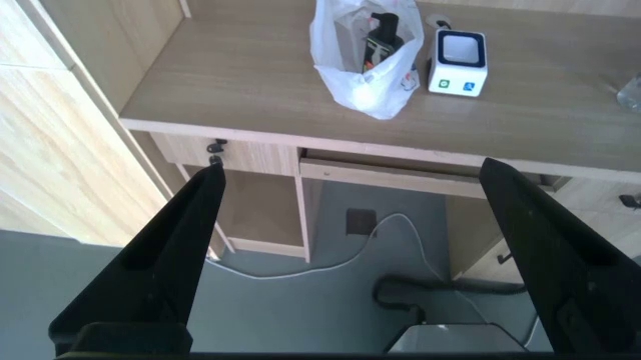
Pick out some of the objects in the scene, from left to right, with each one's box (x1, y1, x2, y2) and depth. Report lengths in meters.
1. white plastic bag: [310, 0, 424, 120]; 0.685 m
2. black bottle: [363, 13, 404, 73]; 0.527 m
3. white payment speaker box: [429, 28, 488, 97]; 0.564 m

